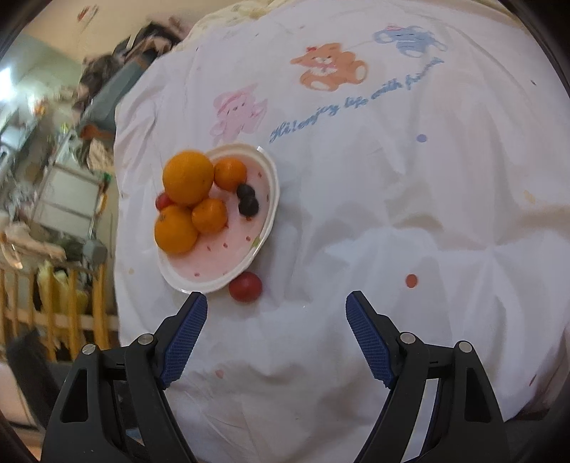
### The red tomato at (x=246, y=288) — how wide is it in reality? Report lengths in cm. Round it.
approximately 3 centimetres

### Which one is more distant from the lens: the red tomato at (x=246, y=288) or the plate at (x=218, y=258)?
the plate

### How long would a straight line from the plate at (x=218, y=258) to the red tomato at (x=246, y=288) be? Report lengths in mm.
approximately 68 millimetres

